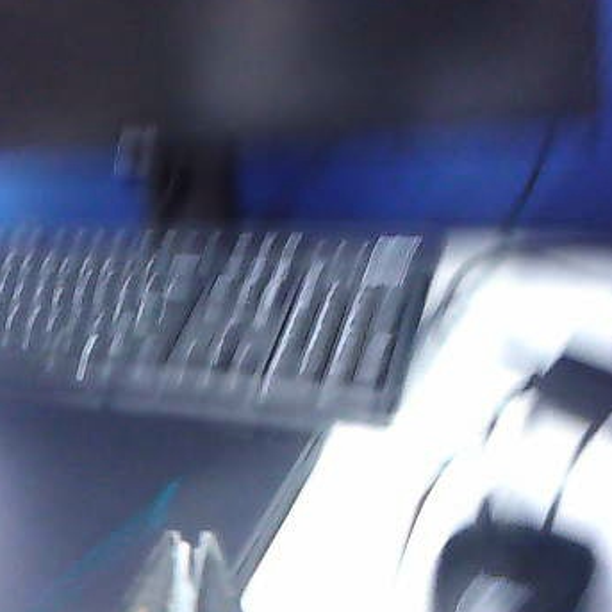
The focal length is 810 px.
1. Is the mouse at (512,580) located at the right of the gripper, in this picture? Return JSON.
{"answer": true}
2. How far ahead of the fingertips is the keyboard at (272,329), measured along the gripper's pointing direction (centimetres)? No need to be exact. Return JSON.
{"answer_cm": 35}
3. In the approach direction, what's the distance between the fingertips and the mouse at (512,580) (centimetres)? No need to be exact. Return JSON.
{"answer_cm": 13}
